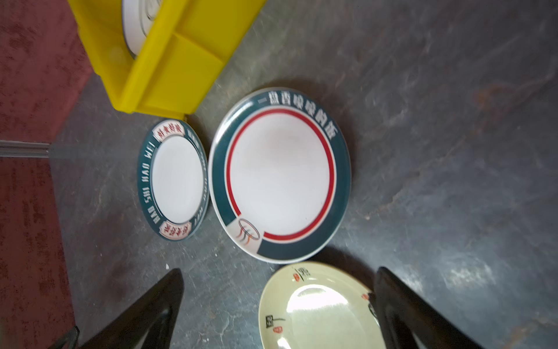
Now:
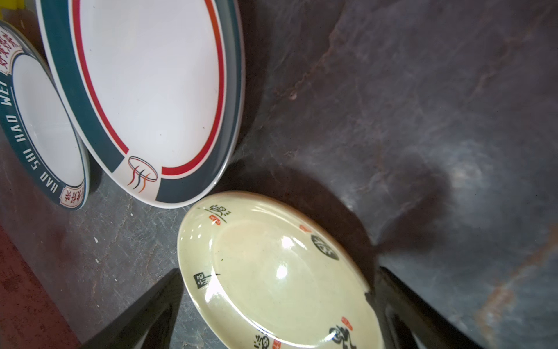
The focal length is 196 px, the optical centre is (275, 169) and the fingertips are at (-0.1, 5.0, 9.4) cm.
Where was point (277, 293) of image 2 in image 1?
[331, 342]
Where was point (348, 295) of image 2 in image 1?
out of view
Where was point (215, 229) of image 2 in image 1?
[294, 285]
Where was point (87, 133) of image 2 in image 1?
[216, 196]
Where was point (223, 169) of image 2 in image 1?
[320, 248]
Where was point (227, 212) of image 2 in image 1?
[307, 274]
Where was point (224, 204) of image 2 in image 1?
[308, 268]
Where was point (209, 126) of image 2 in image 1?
[311, 219]
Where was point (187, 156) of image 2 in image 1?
[287, 230]
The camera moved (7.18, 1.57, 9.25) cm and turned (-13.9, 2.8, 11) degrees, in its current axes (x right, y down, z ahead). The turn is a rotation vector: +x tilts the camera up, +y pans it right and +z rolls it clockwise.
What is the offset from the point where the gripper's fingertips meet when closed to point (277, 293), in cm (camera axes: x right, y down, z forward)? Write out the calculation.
In image 1: (331, 342)
Lens distortion: small
Corrected for the turn = (331, 342) rotated by (13.9, -2.8, -11) degrees = (336, 260)
Disparity in x = 336 - 277 = 59 px
Pixels from centre = 336 - 275 = 61 px
Depth = (focal length * move right - pixels from centre * move ahead) / disparity = (196 * 7.18 - 61 * 9.25) / 59 = (1407.28 - 564.25) / 59 = 843.03 / 59 = 14.3 cm
Right of the camera ≈ 0.1 cm
Down from the camera ≈ 8.5 cm
Offset = (right, down, depth) - fingertips = (0.1, 8.5, 14.3) - (-0.1, 5.0, 9.4) = (0.2, 3.5, 4.9) cm
Between the fingers? no
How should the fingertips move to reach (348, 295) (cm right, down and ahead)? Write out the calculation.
In image 1: out of view, so can't triangulate
Depth ≈ 11.3 cm
Right of the camera ≈ 4.2 cm
Down from the camera ≈ 6.8 cm
Offset = (right, down, depth) - fingertips = (4.2, 6.8, 11.3) - (-0.1, 5.0, 9.4) = (4.3, 1.8, 1.9) cm
Between the fingers? no
